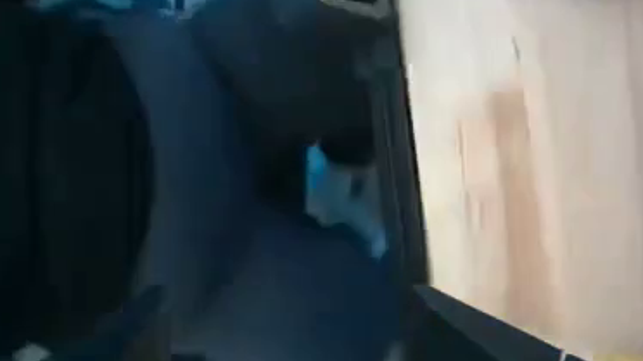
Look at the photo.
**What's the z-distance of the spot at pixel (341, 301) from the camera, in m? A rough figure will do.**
Close to 0.66 meters.

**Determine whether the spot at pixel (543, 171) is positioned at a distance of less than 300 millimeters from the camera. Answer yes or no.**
yes

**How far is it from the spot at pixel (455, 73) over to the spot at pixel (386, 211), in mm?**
Estimated: 68 millimeters.

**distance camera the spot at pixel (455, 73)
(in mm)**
244 millimeters from the camera.

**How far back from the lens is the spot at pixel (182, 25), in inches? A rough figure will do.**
Around 28 inches.

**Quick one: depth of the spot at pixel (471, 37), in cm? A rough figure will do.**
Approximately 24 centimeters.

